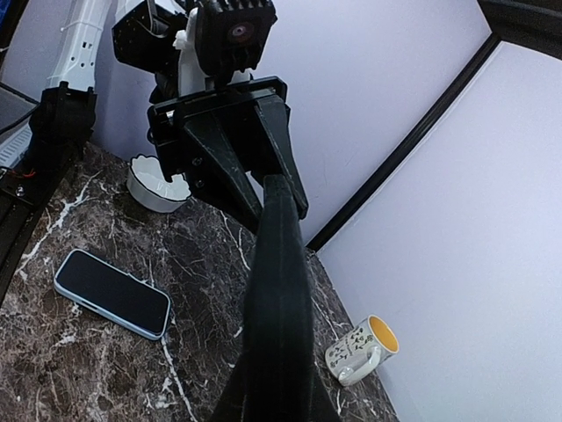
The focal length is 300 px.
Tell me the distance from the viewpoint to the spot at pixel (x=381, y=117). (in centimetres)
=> Approx. 76.5 cm.
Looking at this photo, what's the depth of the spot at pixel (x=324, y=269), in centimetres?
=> Approx. 90.4 cm.
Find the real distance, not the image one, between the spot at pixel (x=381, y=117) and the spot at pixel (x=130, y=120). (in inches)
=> Approx. 25.1 in.
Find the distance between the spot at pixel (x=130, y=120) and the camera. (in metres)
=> Approx. 0.587 m.
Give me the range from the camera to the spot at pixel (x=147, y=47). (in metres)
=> Approx. 0.233 m.
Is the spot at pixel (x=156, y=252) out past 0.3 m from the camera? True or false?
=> True.
